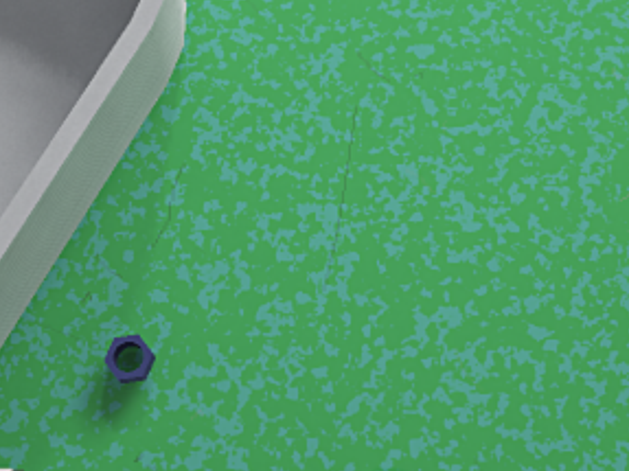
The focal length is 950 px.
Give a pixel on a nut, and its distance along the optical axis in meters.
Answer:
[123, 345], 0.213 meters

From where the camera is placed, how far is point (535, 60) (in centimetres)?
24.3

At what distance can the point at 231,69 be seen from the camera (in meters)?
0.241

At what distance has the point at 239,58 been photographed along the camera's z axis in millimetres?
242

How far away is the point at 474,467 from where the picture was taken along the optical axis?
8.24 inches

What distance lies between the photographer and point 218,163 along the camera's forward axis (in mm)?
232

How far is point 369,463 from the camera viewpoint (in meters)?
0.209

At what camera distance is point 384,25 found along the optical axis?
0.245 meters

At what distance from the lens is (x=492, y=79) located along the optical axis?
0.241 metres
